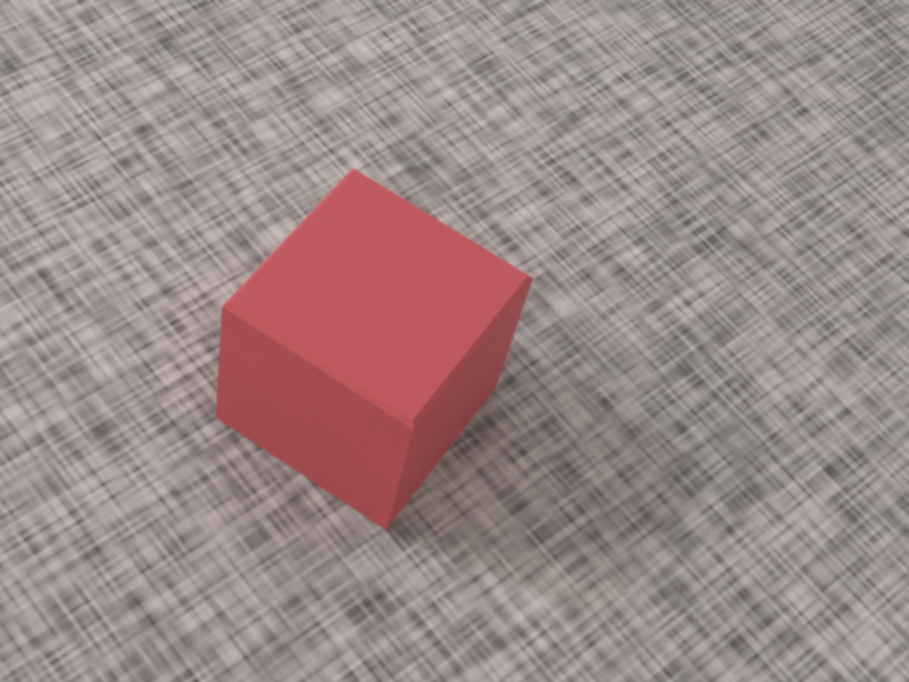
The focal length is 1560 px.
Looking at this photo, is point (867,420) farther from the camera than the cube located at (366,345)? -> Yes
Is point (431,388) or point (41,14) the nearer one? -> Point (431,388)
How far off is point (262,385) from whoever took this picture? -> Approximately 41.1 centimeters
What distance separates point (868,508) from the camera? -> Approximately 45.9 centimeters
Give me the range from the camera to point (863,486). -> Approximately 46.3 centimeters
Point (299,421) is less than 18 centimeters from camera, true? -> No
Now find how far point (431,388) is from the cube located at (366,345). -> Approximately 2.0 centimeters
